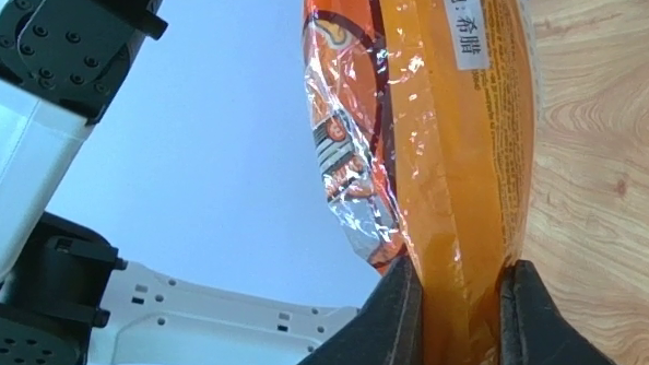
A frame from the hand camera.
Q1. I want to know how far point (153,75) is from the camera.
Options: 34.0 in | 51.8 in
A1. 34.0 in

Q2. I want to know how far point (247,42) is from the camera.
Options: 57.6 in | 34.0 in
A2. 34.0 in

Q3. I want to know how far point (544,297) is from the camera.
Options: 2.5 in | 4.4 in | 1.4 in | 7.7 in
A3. 4.4 in

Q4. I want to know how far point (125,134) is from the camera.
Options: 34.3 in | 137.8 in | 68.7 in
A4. 34.3 in

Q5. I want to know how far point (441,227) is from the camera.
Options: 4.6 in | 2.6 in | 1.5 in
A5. 4.6 in

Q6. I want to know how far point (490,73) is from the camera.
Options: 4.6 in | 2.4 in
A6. 4.6 in

